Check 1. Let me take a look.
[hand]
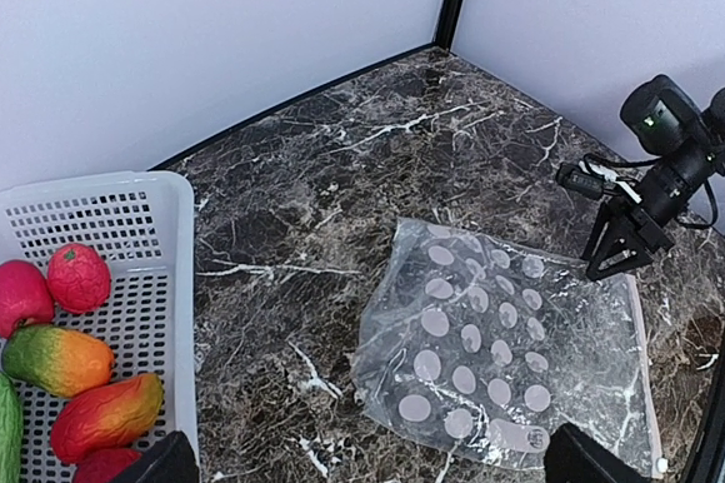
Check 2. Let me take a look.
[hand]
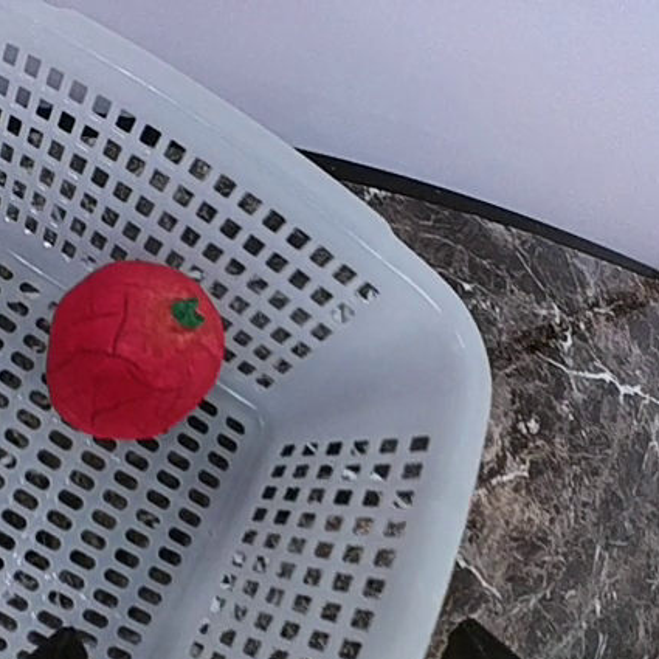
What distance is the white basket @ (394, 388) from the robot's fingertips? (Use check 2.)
12.3 cm.
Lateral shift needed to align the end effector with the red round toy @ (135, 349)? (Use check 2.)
Left: 4.1 cm.
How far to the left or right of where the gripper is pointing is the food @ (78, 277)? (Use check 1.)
Left: 26.0 cm.
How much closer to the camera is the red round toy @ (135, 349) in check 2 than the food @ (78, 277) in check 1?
16.3 cm.
